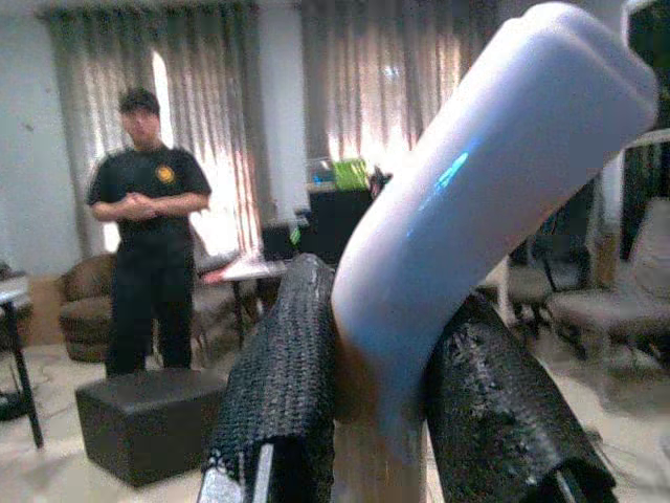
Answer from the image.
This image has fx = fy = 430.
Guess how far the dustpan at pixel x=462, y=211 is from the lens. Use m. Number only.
0.065
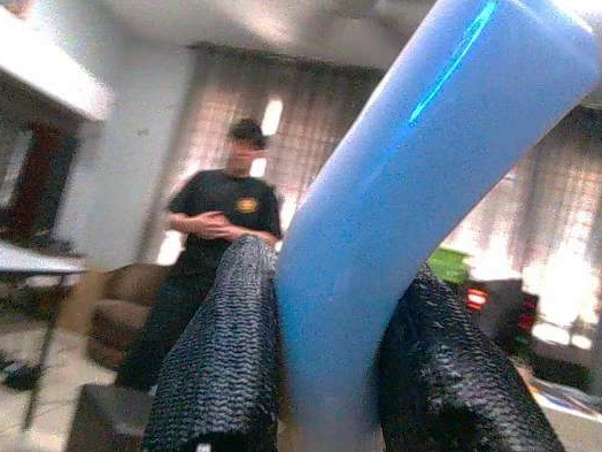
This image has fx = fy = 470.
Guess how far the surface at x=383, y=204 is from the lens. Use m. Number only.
0.068
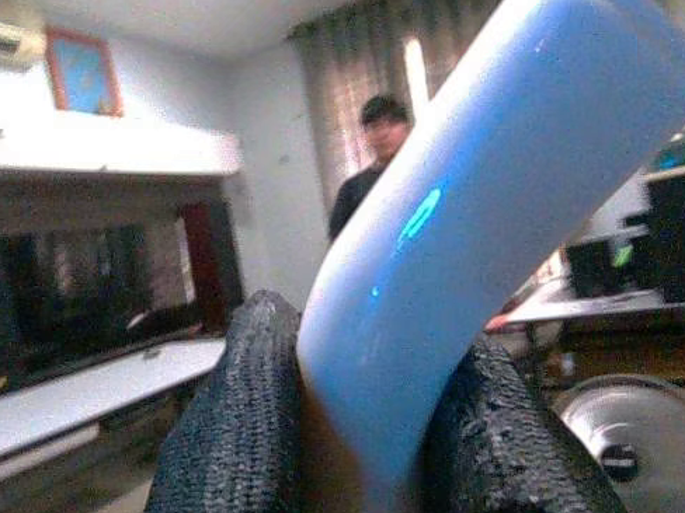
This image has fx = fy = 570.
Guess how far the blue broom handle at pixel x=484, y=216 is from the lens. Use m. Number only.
0.070
